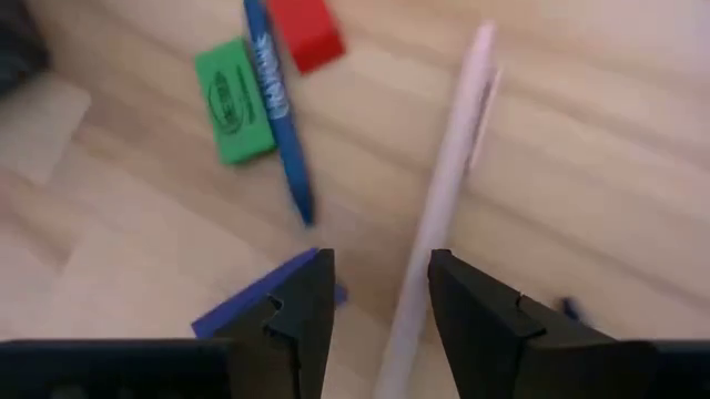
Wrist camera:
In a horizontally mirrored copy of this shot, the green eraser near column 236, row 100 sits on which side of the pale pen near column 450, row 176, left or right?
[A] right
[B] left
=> A
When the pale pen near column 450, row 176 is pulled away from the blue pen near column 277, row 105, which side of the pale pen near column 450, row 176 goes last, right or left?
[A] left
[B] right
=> A
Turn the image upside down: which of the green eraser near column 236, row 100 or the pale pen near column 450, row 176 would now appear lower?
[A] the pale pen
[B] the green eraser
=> B
